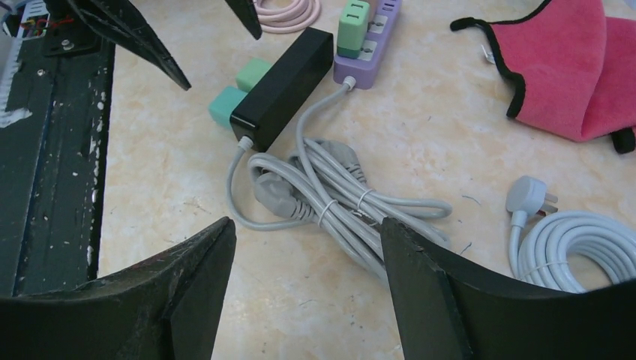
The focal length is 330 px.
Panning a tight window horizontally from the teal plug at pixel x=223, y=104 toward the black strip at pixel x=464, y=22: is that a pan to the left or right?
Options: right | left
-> right
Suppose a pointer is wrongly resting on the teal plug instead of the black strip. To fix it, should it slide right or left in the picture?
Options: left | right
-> right
